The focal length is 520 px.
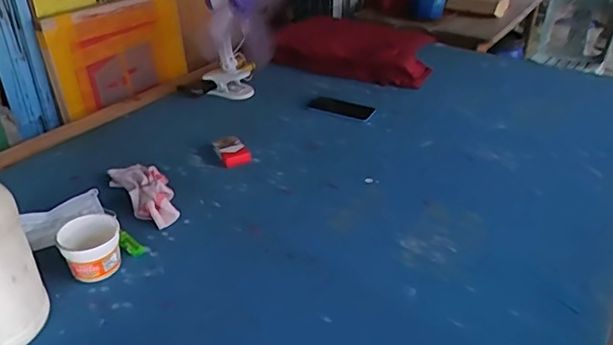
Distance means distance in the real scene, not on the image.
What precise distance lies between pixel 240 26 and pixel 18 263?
90.8 cm

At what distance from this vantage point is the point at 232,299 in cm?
81.7

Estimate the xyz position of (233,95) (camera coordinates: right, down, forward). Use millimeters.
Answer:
(-201, -213, 1437)

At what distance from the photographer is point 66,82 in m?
1.366

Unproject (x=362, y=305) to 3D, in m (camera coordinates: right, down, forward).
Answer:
(0.087, 0.206, 0.807)

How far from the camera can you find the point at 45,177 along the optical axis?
1097mm

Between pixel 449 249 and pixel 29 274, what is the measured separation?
26.02 inches

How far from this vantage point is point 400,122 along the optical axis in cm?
130.6

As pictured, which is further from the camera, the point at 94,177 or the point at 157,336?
the point at 94,177

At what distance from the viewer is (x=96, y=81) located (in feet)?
4.674

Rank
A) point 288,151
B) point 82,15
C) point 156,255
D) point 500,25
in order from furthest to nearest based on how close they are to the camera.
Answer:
point 500,25 > point 82,15 > point 288,151 > point 156,255

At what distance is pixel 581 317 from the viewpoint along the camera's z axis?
2.565 ft

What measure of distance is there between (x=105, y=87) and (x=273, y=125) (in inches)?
20.10

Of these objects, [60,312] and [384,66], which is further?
[384,66]

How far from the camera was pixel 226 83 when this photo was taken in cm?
144.3

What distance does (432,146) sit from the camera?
1.178m

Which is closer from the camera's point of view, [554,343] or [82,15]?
[554,343]

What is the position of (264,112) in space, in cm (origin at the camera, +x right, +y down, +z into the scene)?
(-10.9, -15.8, 136.6)

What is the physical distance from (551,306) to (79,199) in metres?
0.845

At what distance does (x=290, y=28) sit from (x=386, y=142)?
0.923 meters

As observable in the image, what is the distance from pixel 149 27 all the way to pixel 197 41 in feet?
0.712

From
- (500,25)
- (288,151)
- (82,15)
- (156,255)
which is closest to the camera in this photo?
(156,255)

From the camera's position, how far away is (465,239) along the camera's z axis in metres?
0.949
